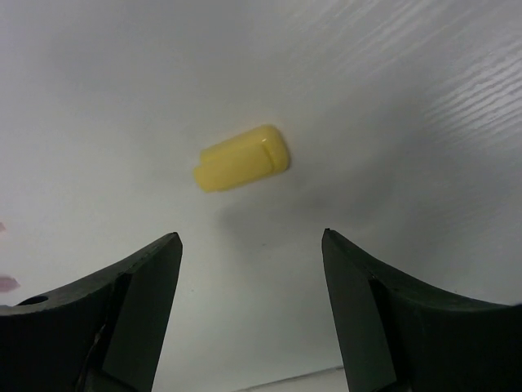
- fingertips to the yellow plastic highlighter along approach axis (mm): 30
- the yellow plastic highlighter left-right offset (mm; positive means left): -2
